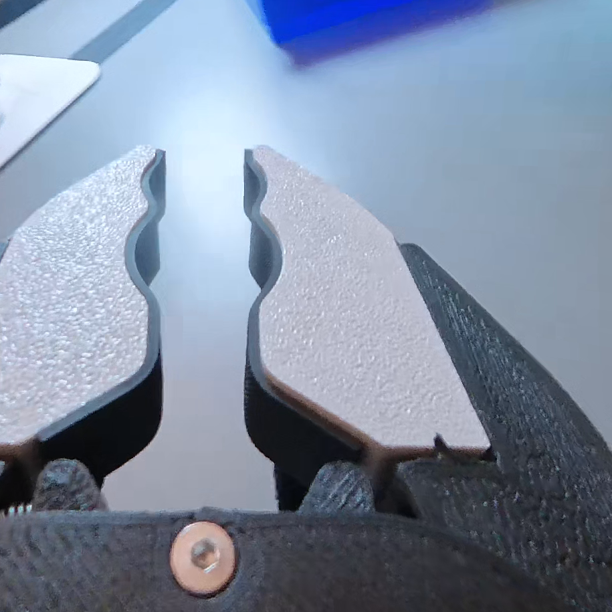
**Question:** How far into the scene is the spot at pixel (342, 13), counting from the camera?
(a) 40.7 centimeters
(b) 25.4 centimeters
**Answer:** a

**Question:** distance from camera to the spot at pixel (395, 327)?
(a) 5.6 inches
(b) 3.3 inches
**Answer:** b

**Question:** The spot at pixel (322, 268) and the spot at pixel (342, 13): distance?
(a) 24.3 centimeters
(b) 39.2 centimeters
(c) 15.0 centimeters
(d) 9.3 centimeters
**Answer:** b

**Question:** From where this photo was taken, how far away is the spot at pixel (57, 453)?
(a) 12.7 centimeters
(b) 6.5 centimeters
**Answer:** b

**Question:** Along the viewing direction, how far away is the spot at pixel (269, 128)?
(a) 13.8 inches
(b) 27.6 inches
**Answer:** a

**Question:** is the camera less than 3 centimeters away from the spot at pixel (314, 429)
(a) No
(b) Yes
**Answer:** a

